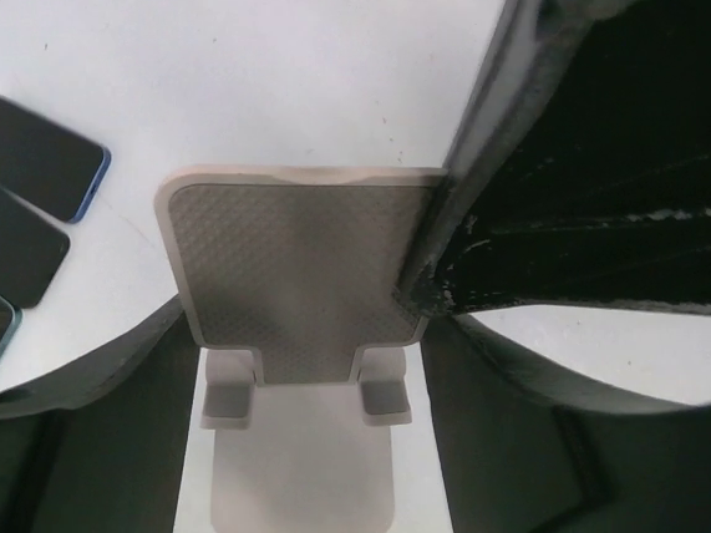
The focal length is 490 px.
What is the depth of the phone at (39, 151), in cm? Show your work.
True size ~ 7.1 cm
Opposite edges: (17, 195), (54, 123)
Apparent size = sqrt((54 - 17)**2 + (195 - 123)**2) = 81 px
Depth = focal length * true size / apparent size = 490 * 7.1 / 81 = 43.0 cm
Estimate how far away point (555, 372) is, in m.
0.092
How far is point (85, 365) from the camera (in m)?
0.098
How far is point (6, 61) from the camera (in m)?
0.467
